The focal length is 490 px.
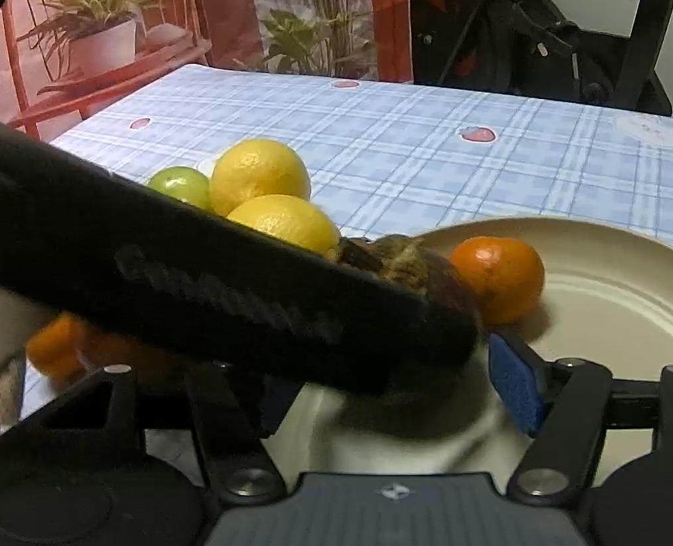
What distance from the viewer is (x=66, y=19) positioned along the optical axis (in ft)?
2.520

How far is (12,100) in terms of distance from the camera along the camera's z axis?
2.601 ft

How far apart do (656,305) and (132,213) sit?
20.2 centimetres

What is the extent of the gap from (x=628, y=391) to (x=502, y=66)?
1181 millimetres

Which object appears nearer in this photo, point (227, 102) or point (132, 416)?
point (132, 416)

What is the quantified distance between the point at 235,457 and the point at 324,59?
115.8 cm

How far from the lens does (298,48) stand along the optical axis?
3.452 feet

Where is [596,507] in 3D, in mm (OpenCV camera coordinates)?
(31, 30, 50)

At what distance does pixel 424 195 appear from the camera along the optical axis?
0.295 meters

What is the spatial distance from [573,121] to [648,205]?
0.123 metres

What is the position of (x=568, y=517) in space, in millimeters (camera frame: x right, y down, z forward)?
(27, 31, 50)

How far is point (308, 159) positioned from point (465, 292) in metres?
0.233

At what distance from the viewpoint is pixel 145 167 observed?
400 millimetres

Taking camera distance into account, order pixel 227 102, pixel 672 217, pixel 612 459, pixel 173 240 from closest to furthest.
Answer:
pixel 173 240, pixel 612 459, pixel 672 217, pixel 227 102

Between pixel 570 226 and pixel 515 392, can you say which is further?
pixel 570 226

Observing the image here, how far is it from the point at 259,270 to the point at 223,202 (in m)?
0.197

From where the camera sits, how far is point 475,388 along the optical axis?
18.0cm

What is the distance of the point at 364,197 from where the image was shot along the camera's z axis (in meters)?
0.304

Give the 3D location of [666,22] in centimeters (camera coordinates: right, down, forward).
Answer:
(59.9, -44.9, 67.4)

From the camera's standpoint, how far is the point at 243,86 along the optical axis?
0.518 meters

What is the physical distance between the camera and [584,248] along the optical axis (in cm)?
20.6

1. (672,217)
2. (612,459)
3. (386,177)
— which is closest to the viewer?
(612,459)

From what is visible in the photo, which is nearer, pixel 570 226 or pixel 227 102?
pixel 570 226
